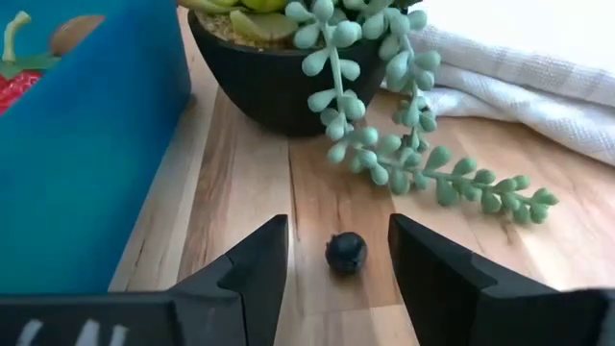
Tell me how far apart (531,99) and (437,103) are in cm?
4.3

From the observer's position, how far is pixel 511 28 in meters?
0.166

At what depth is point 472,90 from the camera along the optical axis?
16.2cm

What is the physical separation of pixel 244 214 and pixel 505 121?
14.6 cm

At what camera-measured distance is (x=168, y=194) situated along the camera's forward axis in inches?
5.67

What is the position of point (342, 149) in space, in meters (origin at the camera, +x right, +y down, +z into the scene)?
(0.011, -0.010, 0.126)

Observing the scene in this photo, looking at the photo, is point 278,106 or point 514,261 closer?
point 514,261

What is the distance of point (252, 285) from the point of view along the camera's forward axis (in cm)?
6.3

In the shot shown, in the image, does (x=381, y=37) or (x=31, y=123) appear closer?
(x=31, y=123)

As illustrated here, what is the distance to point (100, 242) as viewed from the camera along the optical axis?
10.6cm

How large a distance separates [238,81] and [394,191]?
84 millimetres

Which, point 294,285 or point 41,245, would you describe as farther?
point 294,285

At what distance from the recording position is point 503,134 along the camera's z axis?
0.531ft

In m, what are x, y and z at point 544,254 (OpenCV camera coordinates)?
(0.086, 0.030, 0.115)

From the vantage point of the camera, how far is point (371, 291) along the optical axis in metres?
0.109

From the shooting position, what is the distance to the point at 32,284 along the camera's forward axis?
0.078m

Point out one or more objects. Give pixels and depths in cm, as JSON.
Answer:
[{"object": "tiny dark berry", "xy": [345, 252], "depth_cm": 10.7}]
